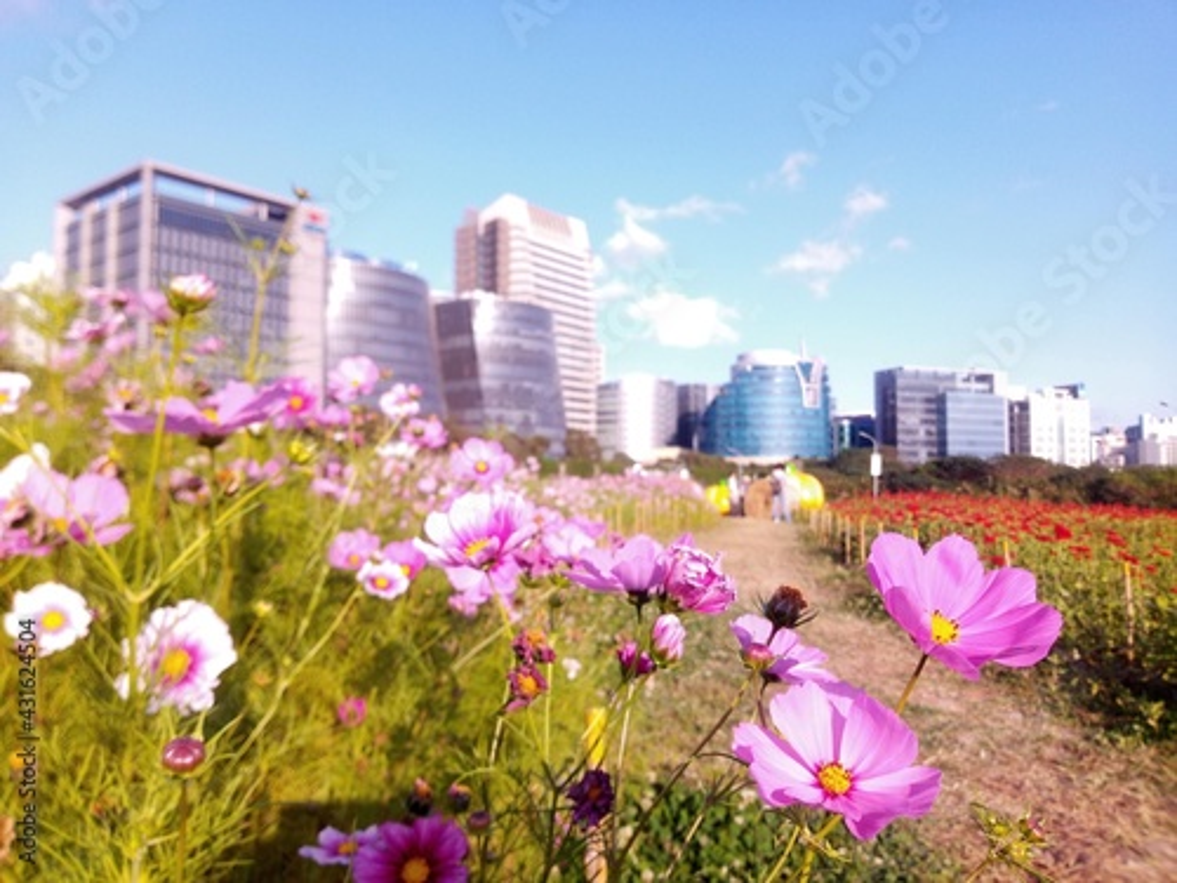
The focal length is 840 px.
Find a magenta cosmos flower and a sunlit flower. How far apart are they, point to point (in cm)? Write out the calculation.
Magenta cosmos flower: pixel (961, 603), depth ≈ 30.8 cm
Sunlit flower: pixel (836, 759), depth ≈ 29.0 cm
Gap across the image ≈ 7.1 cm
Depth gap = 30.8 - 29.0 = 1.8 cm
Distance = sqrt(gap across the image^2 + depth gap^2) = sqrt(7.1^2 + 1.8^2) = 7.3 cm
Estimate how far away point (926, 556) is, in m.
0.313
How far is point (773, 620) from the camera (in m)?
0.364
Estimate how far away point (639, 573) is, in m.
0.353
